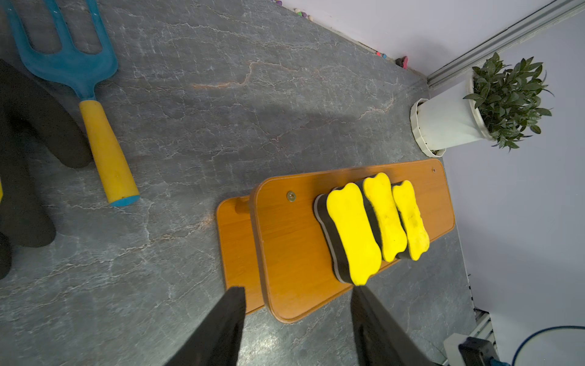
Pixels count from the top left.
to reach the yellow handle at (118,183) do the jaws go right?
No
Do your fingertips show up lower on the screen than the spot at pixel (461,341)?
No
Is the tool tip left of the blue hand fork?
No
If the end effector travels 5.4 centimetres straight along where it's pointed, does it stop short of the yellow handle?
Yes
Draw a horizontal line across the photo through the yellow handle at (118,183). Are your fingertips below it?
Yes
